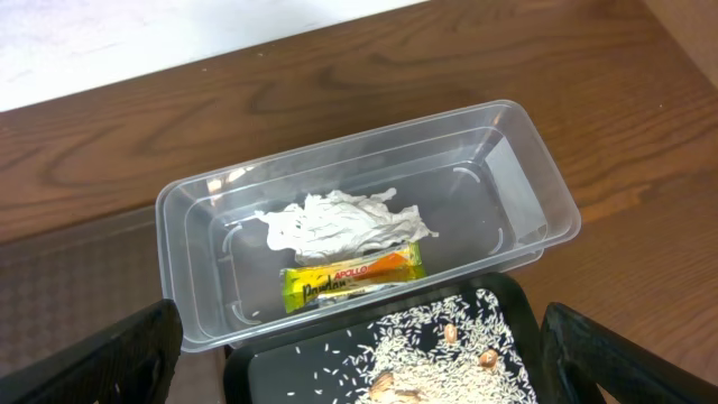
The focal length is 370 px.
> For this image, determine the depth of the point at <419, 327>. Report lengths in cm.
Judging by eye, the point at <419, 327> is 35.3 cm from the camera.
> Are the camera and the point at <137, 191> less than 66 cm apart? Return a boolean.
true
> What is the depth value of the point at <265, 355>? Report lengths in cm.
From the lens, the point at <265, 355> is about 34.3 cm away.
> How far away from the viewer does the point at <211, 166> sit? Report lengths in cm.
The distance from the camera to the point at <211, 166> comes out to 41.3 cm.
